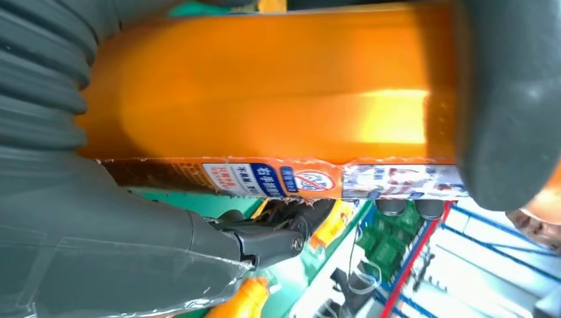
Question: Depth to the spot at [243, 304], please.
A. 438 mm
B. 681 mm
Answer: A

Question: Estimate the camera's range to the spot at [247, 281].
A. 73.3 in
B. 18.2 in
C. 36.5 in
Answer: B

